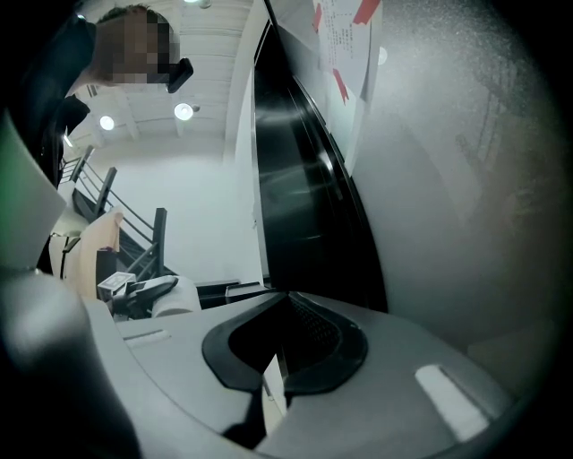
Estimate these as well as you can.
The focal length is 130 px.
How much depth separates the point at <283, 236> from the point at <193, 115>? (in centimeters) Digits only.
290
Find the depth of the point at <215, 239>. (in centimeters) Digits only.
316
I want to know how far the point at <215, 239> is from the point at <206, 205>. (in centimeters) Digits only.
99
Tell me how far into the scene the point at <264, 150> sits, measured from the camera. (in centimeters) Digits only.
40
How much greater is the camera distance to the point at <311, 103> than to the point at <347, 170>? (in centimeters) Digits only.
11
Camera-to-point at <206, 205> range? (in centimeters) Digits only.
333
